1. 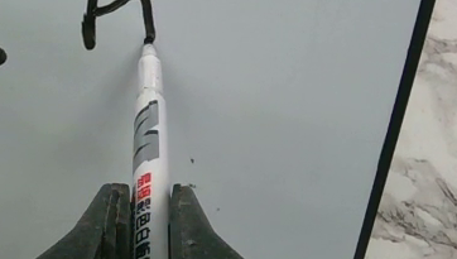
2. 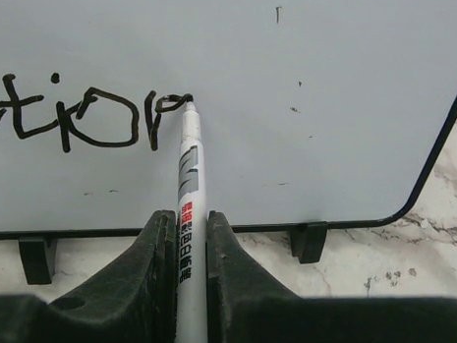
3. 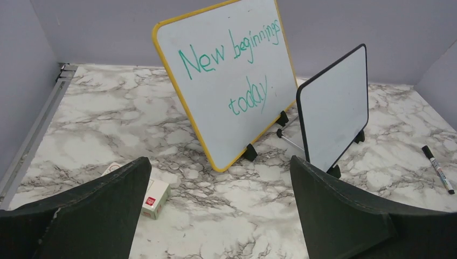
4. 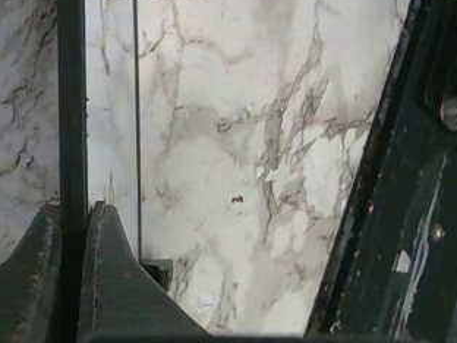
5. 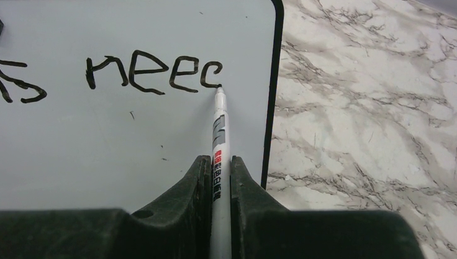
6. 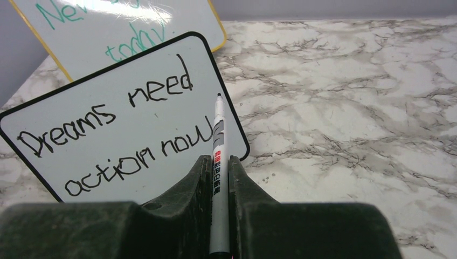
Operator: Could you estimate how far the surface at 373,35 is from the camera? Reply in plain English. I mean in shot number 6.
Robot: It's roughly 0.529 meters from the lens.
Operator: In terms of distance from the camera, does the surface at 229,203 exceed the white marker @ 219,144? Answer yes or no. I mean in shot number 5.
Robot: No.
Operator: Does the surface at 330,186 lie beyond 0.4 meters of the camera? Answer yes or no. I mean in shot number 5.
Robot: No.
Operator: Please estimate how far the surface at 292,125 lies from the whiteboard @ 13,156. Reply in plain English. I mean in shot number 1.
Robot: I'd say 0.110 meters.
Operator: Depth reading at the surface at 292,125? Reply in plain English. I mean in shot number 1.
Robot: Around 0.217 meters.
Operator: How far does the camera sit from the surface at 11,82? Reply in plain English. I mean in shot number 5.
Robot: Roughly 0.164 meters.
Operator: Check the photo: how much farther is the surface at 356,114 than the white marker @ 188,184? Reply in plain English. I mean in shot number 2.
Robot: About 0.065 meters.
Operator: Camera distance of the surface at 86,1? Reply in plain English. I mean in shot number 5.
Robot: It's roughly 0.149 meters from the lens.
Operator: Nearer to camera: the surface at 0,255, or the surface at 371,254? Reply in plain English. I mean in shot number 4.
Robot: The closer one is the surface at 0,255.
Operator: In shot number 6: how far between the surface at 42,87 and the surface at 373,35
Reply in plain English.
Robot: About 0.852 meters, straight-line.
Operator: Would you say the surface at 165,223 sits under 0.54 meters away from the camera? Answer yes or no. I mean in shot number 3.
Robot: Yes.
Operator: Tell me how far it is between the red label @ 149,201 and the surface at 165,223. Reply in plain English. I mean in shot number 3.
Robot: 0.049 meters
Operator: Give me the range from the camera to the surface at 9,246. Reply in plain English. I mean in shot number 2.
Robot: The surface at 9,246 sits about 0.244 meters away.
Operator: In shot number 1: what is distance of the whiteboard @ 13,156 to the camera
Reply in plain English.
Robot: 0.206 meters.
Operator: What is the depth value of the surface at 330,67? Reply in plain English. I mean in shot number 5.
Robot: Roughly 0.393 meters from the viewpoint.
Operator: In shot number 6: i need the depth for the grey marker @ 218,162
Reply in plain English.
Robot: I'd estimate 0.131 meters.
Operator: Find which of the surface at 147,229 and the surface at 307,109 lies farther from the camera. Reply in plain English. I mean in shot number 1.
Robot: That would be the surface at 307,109.
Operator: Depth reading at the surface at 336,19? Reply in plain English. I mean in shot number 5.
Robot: The camera is 0.429 meters from the surface at 336,19.
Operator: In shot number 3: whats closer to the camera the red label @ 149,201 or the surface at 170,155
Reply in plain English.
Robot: The red label @ 149,201.
